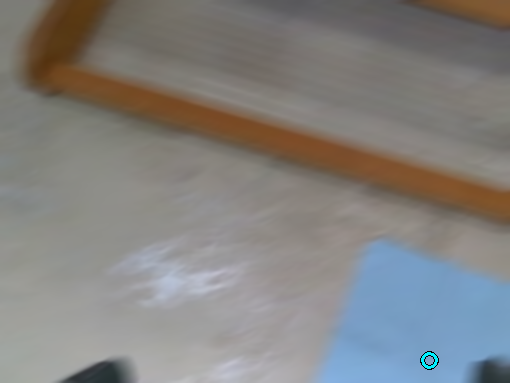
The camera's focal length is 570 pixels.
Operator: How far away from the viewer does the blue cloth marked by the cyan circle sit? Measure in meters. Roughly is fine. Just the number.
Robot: 0.36
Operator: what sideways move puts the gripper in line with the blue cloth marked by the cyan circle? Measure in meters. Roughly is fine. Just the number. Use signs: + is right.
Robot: +0.07
